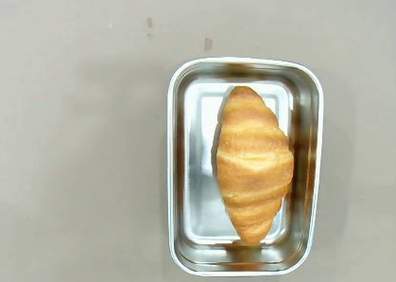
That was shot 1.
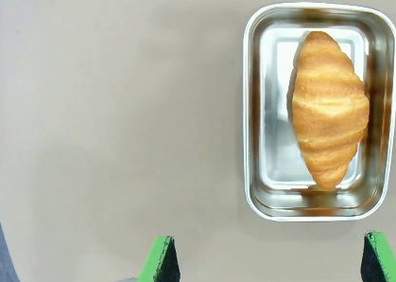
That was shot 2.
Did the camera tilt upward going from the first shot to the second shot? no
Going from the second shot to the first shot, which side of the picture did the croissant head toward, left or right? left
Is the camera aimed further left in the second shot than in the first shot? yes
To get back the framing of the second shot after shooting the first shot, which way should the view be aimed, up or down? down
